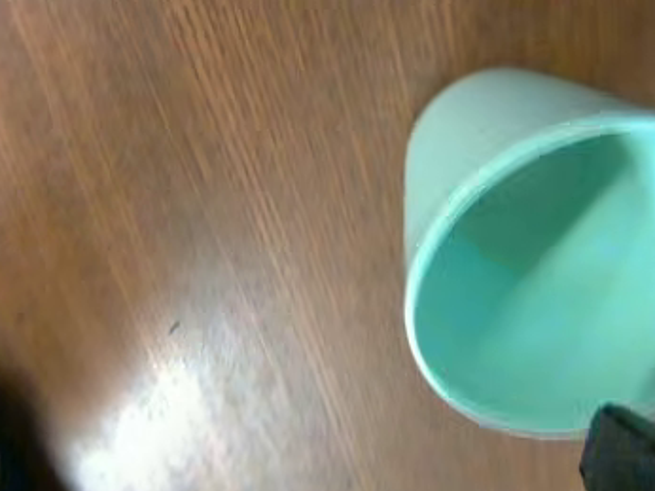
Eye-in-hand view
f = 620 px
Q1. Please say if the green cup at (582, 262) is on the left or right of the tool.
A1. Aligning the TCP with the green cup at (582, 262) requires a shift to the right.

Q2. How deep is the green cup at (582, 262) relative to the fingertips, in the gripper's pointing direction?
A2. In the gripper's forward direction, the gap from the tips to the green cup at (582, 262) measures 8.5 centimeters.

